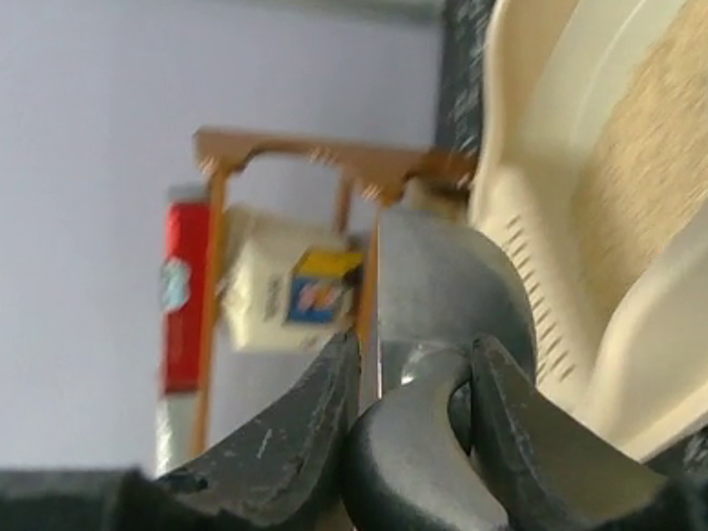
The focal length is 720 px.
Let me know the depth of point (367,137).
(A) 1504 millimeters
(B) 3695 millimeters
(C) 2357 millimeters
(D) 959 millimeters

D

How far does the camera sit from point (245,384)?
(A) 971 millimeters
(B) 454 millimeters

A

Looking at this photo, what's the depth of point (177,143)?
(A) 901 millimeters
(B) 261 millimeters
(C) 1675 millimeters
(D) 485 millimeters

A

